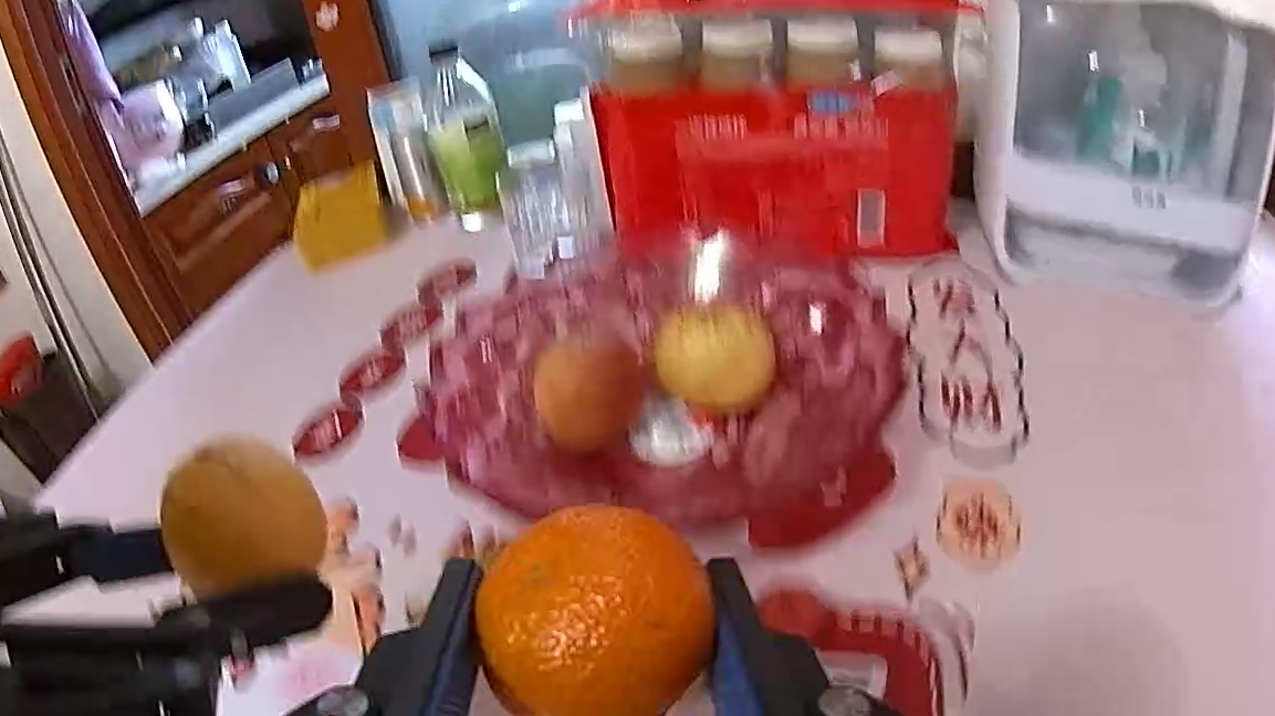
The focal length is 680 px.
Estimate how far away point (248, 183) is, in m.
1.503
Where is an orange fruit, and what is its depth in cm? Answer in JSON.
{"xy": [596, 624], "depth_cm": 9.4}
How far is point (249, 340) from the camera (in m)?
0.615
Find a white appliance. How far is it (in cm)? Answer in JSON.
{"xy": [1125, 111], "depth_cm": 34.8}
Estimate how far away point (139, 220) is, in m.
1.152
